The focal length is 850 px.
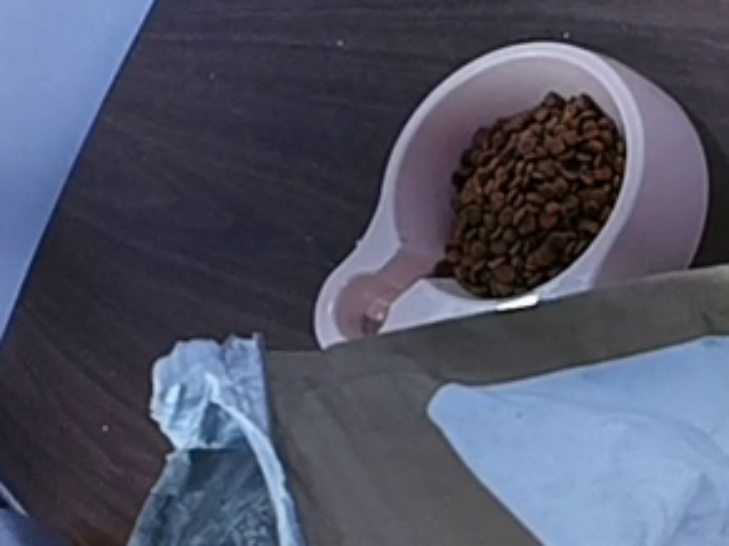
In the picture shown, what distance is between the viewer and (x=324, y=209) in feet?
1.699

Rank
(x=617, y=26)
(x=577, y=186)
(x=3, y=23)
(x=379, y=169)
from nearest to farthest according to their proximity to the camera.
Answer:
(x=577, y=186) → (x=617, y=26) → (x=379, y=169) → (x=3, y=23)

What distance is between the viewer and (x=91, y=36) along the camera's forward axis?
0.775 metres

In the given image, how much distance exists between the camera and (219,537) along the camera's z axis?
12.2 cm

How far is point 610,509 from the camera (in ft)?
0.379

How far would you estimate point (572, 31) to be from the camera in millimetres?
445

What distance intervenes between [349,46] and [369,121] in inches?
2.70

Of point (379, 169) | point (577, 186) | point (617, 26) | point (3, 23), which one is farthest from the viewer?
point (3, 23)

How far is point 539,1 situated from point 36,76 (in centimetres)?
50.0

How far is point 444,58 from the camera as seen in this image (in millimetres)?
498

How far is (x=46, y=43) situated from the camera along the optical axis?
0.745m

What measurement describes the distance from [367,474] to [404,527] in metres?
0.010

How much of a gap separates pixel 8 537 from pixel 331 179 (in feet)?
1.352

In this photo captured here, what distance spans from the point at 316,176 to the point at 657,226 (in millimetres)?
246

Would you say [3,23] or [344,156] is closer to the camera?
[344,156]

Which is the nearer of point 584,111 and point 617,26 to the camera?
point 584,111

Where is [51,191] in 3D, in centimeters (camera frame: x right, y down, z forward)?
(-30.5, -7.3, 78.8)

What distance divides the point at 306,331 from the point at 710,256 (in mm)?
236

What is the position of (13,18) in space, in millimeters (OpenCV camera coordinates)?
(-329, -223, 715)

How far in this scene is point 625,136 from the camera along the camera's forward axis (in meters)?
0.349

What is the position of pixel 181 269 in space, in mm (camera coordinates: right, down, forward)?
(-128, -2, 590)

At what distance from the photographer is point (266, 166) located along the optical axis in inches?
22.31

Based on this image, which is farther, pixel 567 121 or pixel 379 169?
pixel 379 169
